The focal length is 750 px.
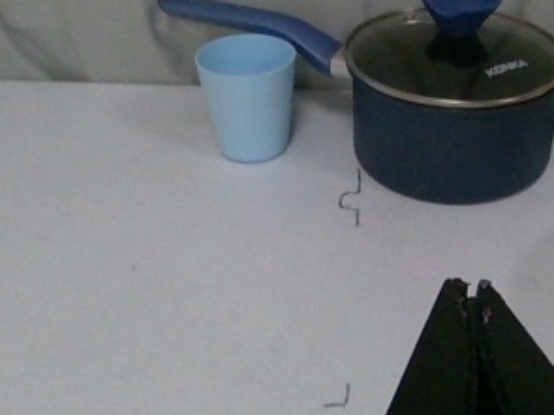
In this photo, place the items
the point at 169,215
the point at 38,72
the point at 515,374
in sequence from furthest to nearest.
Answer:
the point at 38,72, the point at 169,215, the point at 515,374

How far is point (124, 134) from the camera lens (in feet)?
2.139

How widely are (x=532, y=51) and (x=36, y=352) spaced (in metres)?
0.386

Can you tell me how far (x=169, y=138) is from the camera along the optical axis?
645 millimetres

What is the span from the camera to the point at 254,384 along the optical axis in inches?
16.91

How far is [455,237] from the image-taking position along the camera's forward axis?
20.36 inches

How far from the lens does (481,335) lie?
3.36 inches

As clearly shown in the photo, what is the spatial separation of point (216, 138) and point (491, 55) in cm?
22.5

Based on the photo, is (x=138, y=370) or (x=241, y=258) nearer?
(x=138, y=370)

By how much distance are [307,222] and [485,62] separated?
0.172 metres

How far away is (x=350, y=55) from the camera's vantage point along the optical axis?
1.808 feet

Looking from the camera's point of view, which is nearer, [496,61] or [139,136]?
[496,61]

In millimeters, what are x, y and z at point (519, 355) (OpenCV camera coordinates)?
(27, 16, 82)

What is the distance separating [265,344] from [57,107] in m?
0.352

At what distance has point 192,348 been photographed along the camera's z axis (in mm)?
455

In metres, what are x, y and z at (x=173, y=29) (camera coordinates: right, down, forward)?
(-0.090, -0.158, 0.667)

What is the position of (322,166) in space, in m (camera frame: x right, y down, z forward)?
(0.037, -0.033, 0.599)

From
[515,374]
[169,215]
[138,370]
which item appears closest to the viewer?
[515,374]

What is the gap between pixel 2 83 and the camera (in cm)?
74.4

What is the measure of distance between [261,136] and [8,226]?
191 mm

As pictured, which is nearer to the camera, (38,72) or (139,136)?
(139,136)

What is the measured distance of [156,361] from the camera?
1.476 feet
